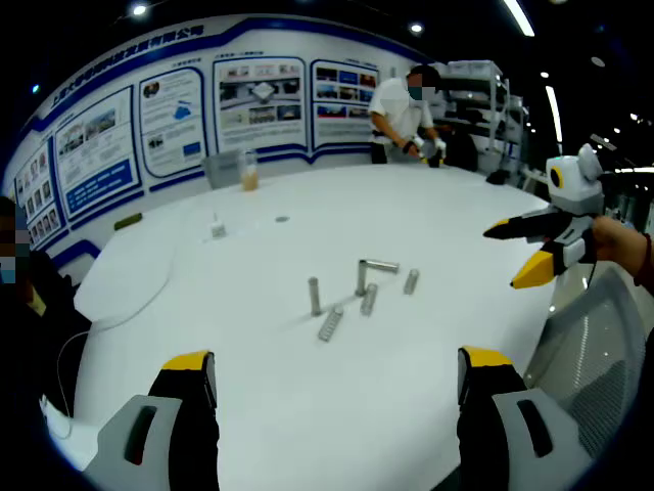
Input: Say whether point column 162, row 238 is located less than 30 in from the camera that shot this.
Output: Yep
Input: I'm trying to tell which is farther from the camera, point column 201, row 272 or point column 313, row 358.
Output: Point column 201, row 272
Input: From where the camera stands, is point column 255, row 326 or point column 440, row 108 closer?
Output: Point column 255, row 326
